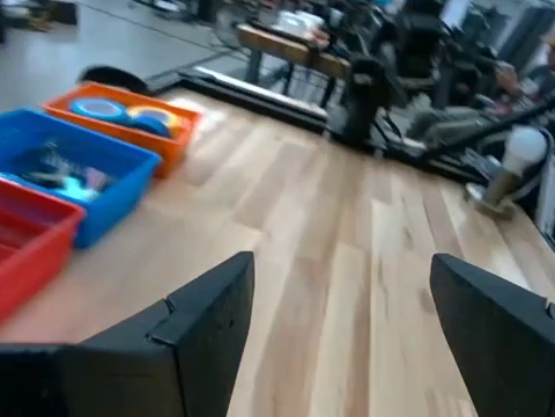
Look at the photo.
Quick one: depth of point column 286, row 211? About 0.473 m
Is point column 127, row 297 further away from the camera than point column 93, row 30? Nope
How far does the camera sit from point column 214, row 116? About 0.686 m
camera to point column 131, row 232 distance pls About 0.372 m
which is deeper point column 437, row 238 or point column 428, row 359 Point column 437, row 238
